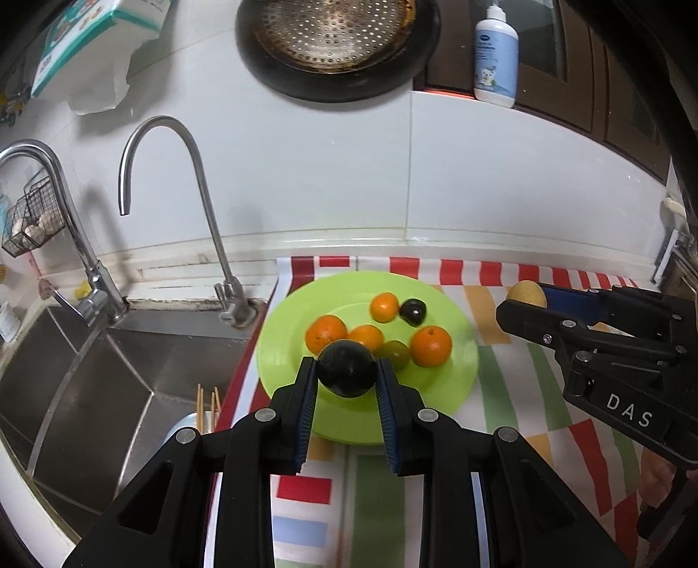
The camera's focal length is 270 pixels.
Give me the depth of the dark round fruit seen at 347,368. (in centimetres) Its depth is about 11 centimetres.
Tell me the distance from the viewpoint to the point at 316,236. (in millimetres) It's roughly 365 millimetres from the lens.
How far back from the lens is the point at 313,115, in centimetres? 26 centimetres.
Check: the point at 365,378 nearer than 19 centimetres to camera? Yes
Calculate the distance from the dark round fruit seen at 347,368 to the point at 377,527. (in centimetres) Estimated: 14 centimetres.
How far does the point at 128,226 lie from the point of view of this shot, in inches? 14 inches, roughly.
